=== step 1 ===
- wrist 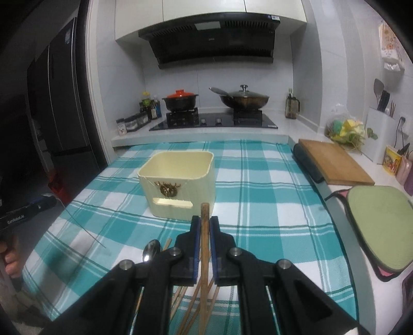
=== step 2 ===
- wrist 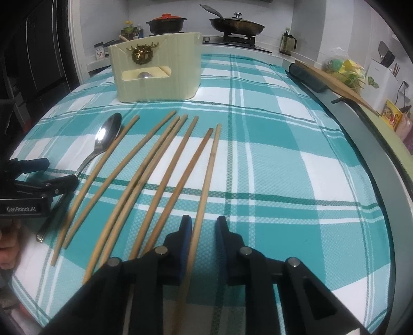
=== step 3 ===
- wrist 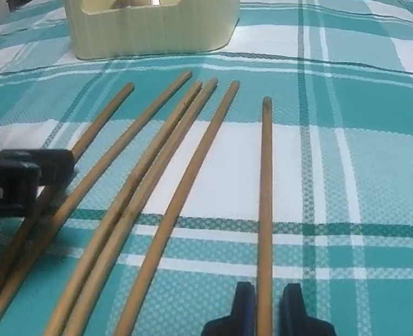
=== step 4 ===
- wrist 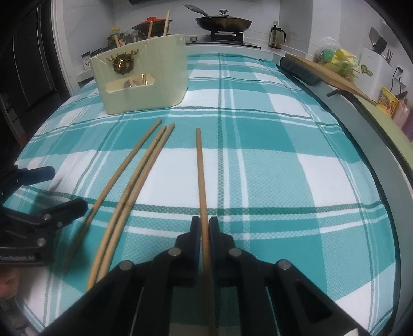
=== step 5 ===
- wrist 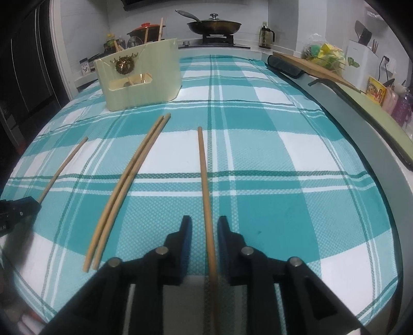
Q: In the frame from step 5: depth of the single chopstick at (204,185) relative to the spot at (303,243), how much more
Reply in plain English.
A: By about 0.043 meters.
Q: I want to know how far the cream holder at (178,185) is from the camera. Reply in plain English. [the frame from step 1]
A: It's 0.310 meters away.
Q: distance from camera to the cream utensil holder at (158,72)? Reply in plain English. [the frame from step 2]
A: Roughly 0.213 meters from the viewpoint.
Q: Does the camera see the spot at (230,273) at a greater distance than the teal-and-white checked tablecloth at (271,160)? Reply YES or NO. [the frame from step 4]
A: NO
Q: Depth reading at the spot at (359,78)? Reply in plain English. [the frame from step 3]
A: It's 0.239 meters away.
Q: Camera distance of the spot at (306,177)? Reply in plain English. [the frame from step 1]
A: It's roughly 0.474 meters from the lens.
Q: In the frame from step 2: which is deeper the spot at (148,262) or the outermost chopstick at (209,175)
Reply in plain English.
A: The outermost chopstick at (209,175) is further away.
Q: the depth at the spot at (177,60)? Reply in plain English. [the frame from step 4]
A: Depth: 0.197 meters.
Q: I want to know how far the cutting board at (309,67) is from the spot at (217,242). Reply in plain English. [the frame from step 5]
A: Looks like 0.444 meters.
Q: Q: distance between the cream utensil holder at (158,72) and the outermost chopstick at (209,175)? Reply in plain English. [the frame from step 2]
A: That's roughly 0.200 meters.
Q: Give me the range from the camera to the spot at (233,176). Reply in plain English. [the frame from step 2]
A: Around 0.157 meters.
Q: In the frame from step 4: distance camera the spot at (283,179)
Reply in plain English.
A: 0.151 meters.
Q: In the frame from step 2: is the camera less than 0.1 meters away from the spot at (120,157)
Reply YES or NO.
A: NO
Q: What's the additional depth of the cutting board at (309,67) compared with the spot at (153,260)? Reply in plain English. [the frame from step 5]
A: Around 0.191 meters, I think.
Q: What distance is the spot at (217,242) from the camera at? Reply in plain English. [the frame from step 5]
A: Estimated at 0.117 meters.
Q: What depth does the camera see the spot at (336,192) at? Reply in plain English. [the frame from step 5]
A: Roughly 0.135 meters from the viewpoint.
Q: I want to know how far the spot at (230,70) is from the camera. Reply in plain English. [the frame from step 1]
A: Roughly 1.018 meters.
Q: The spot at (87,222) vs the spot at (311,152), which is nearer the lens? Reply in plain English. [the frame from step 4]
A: Going with the spot at (87,222).
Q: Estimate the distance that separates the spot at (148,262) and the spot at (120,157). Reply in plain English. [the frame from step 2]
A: ~0.143 meters
